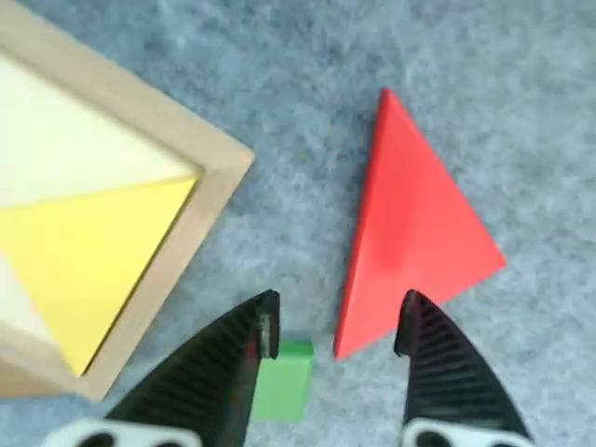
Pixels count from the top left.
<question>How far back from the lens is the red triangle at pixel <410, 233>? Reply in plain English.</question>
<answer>The camera is separated from the red triangle at pixel <410, 233> by 13.1 cm.</answer>
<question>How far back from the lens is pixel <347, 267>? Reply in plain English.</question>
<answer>The camera is separated from pixel <347, 267> by 14.4 cm.</answer>
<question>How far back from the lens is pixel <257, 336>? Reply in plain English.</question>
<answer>The camera is separated from pixel <257, 336> by 11.0 cm.</answer>
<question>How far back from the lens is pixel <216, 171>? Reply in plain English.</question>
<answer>The camera is separated from pixel <216, 171> by 12.4 cm.</answer>
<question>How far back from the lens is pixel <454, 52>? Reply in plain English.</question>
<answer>The camera is separated from pixel <454, 52> by 11.5 cm.</answer>
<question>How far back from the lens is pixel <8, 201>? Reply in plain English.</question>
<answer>The camera is separated from pixel <8, 201> by 13.6 cm.</answer>
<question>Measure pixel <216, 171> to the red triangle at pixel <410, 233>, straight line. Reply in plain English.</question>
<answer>The distance of pixel <216, 171> from the red triangle at pixel <410, 233> is about 6.2 cm.</answer>
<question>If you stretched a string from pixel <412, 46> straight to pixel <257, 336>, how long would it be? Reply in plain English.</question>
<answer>Pixel <412, 46> and pixel <257, 336> sit about 8.8 cm from each other.</answer>
